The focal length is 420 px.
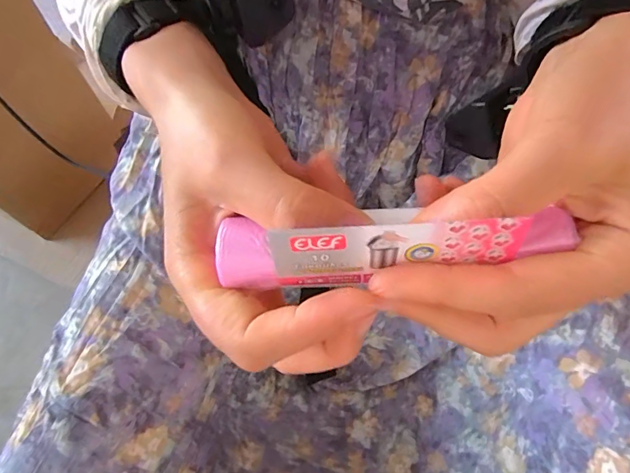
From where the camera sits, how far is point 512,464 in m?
0.322

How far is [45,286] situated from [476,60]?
95.9cm

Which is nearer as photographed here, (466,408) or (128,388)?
(128,388)

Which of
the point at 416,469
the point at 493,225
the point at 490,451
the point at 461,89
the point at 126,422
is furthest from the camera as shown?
the point at 416,469

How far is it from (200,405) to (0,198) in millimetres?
725

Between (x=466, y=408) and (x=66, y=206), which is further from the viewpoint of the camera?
(x=66, y=206)

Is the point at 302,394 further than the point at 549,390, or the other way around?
the point at 302,394

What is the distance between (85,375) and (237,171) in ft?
0.707

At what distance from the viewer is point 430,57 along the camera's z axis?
0.290 meters

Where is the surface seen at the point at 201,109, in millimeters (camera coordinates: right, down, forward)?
(-43, -49, 161)

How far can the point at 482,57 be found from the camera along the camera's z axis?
0.970 feet

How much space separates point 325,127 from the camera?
31.6 cm

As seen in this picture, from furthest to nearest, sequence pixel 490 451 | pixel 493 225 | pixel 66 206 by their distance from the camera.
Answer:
1. pixel 66 206
2. pixel 490 451
3. pixel 493 225

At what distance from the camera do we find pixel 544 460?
11.95 inches

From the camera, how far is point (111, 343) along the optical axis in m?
0.282

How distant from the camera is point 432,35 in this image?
0.283 m

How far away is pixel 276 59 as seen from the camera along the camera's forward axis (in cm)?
29.9

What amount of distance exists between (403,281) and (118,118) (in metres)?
0.981

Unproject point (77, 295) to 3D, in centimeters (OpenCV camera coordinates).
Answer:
(-17.1, 4.3, 30.2)

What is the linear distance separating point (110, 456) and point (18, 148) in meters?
0.780

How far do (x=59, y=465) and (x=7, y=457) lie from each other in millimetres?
37

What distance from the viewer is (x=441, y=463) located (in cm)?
36.7

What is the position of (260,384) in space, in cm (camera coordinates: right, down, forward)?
(-5.2, 14.1, 40.0)
